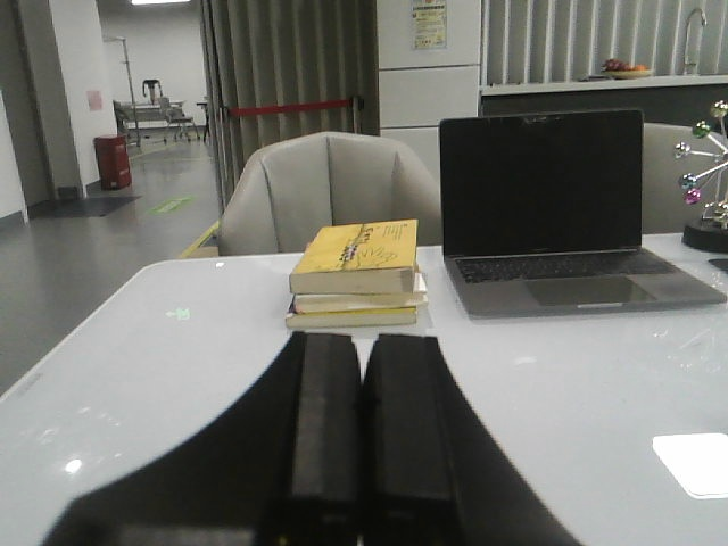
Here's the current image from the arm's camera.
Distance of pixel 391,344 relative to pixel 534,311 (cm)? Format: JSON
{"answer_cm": 57.5}
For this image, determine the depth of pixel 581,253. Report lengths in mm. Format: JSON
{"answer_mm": 830}
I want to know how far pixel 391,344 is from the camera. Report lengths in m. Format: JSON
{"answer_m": 0.110}
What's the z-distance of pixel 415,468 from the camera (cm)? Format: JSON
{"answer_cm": 7.5}
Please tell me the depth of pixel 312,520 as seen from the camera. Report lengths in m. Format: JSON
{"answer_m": 0.070}
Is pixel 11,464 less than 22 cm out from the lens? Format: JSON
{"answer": false}
